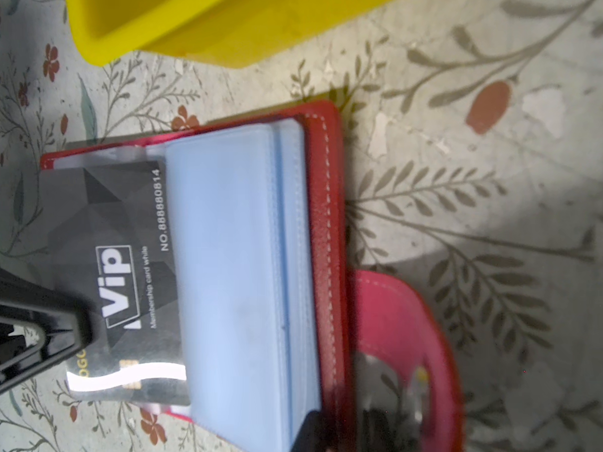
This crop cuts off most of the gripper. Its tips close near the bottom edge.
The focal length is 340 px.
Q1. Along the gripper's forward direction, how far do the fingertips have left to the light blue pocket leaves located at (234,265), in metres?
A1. about 0.024 metres

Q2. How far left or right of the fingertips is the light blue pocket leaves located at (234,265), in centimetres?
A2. 3.1 centimetres to the left

